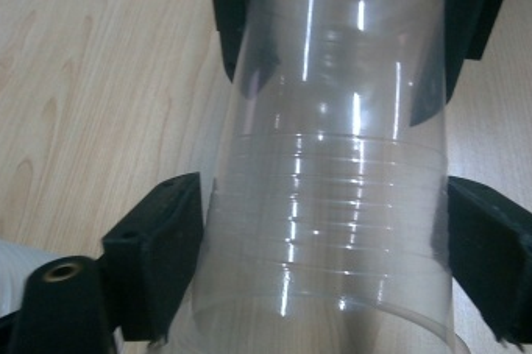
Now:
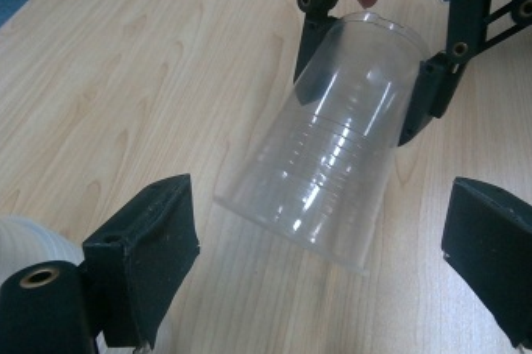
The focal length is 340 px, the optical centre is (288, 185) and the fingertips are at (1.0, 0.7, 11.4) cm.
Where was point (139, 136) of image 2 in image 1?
[69, 103]
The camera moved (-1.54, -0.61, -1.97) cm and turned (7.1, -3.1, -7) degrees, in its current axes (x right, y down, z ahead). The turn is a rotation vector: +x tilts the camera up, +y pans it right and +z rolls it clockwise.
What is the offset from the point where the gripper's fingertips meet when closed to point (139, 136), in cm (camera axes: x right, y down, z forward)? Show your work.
Same point in image 1: (69, 103)
Lens distortion: small
Without the rotation = (69, 103) rotated by (-7.1, 3.1, 7) degrees = (108, 125)
Parallax in x = 108 - 139 = -31 px
Pixels from centre = 108 - 288 = -180 px
Depth = (focal length × move right - pixels from centre × move ahead) / parallax = (340 × (-1.54) - (-180) × (-1.97)) / (-31) = (-523.6 - 354.6) / (-31) = -878.2 / (-31) = 28.3 cm
Right of the camera = (x - centre x) × depth / focal length = (139 - 288) × 28.3 / 340 = -12.4 cm
Down from the camera = (y - centre y) × depth / focal length = (136 - 185) × 28.3 / 340 = -4.1 cm
Offset = (right, down, depth) - fingertips = (-12.4, -4.1, 28.3) - (1.0, 0.7, 11.4) = (-13.4, -4.8, 16.9) cm
Is that point where the fingertips would close? no
